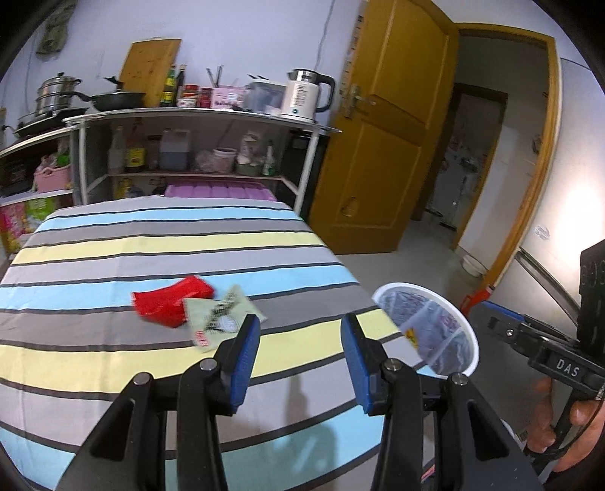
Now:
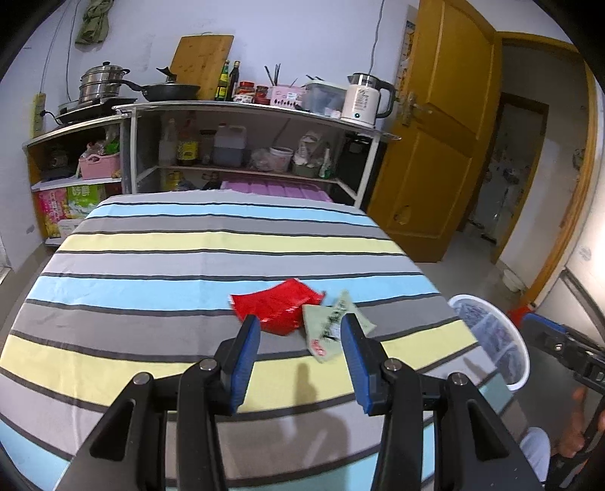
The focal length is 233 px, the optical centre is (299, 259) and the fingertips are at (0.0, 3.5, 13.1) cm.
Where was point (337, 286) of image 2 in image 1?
[235, 280]
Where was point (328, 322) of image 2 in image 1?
[212, 314]
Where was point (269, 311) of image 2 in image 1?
[159, 305]
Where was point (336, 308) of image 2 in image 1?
[222, 301]
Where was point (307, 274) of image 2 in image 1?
[209, 270]
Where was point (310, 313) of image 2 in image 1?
[192, 306]
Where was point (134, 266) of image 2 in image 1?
[67, 273]
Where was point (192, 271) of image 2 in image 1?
[109, 274]
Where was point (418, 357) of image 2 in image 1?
[313, 350]
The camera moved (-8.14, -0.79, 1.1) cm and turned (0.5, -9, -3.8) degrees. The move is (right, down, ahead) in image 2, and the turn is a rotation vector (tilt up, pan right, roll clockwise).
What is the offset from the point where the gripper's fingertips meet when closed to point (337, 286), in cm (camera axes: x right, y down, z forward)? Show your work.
In image 1: (235, 280)
Lens distortion: small
With the camera's turn undone = (235, 280) rotated by (-0.5, 9, 3.8) degrees = (272, 278)
Shift in x = 272 − 337 = -65 px
Pixels from centre = 272 − 299 = -27 px
Depth = (focal length × move right − pixels from centre × move ahead) / shift = (233 × (-8.14) − (-27) × 1.1) / (-65) = (-1896.62 − (-29.7)) / (-65) = -1866.92 / (-65) = 28.7 cm
Right of the camera = (x − centre x) × depth / focal length = (337 − 299) × 28.7 / 233 = 4.7 cm
Down from the camera = (y − centre y) × depth / focal length = (286 − 259) × 28.7 / 233 = 3.3 cm
Offset = (right, down, depth) − fingertips = (4.7, 3.3, 28.7) − (0.0, 3.5, 13.1) = (4.7, -0.2, 15.6) cm
If I closed now, would that point be between the fingertips? no
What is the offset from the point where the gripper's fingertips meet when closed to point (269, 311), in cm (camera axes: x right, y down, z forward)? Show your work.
In image 1: (159, 305)
Lens distortion: too large to triangulate
Depth ≈ 20.7 cm
Right of the camera = (x − centre x) × depth / focal length = (269 − 299) × 20.7 / 233 = -2.7 cm
Down from the camera = (y − centre y) × depth / focal length = (311 − 259) × 20.7 / 233 = 4.6 cm
Offset = (right, down, depth) − fingertips = (-2.7, 4.6, 20.7) − (0.0, 3.5, 13.1) = (-2.7, 1.1, 7.6) cm
If I closed now, would that point be between the fingertips? no
